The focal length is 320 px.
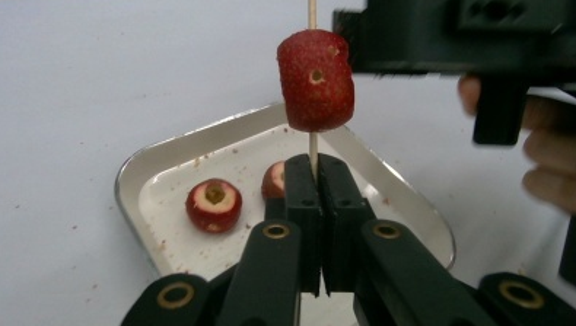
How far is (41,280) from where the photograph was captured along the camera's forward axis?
14.0cm

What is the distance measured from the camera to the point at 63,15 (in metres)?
0.278

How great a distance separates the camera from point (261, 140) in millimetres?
223

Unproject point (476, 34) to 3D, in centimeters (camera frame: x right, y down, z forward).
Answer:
(4.7, -3.2, 7.9)

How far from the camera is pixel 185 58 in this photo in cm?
27.2

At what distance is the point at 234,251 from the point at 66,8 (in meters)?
0.287

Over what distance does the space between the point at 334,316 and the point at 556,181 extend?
120mm

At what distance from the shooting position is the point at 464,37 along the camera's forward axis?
80 millimetres

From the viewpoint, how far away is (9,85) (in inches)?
8.36

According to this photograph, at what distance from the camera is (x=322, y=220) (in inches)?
2.99

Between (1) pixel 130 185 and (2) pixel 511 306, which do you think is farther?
(1) pixel 130 185

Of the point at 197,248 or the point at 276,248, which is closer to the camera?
the point at 276,248

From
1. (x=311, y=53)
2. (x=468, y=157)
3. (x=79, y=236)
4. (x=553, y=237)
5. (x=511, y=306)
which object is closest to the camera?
(x=511, y=306)

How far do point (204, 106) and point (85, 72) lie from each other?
0.095m

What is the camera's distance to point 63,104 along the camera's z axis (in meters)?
0.210

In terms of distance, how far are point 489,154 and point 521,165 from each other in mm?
28

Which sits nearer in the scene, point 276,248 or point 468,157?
point 276,248

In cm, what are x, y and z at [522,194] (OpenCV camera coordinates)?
(18.1, 2.4, 24.7)

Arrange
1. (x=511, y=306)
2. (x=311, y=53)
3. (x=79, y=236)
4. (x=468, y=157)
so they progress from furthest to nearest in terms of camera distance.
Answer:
(x=468, y=157)
(x=79, y=236)
(x=311, y=53)
(x=511, y=306)

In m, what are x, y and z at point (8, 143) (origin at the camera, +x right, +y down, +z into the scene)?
(-0.167, -0.012, 0.183)

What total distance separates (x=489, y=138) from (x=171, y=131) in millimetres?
187

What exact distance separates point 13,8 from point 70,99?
141mm

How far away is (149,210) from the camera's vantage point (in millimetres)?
171
